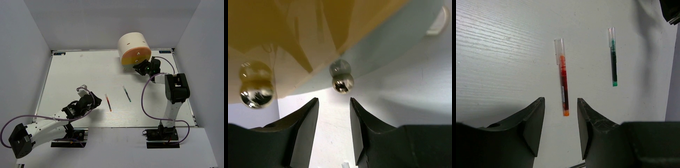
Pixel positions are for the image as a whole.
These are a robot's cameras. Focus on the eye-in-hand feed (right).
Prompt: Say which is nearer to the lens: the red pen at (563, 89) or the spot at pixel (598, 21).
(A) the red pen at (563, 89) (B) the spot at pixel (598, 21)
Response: A

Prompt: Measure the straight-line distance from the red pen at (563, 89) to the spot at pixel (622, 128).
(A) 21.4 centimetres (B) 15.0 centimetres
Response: A

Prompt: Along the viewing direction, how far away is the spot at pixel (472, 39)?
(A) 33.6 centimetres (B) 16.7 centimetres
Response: B

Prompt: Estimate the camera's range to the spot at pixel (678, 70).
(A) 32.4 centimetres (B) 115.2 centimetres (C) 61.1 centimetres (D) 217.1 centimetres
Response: C

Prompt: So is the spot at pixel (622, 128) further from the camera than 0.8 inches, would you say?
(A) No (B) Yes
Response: B

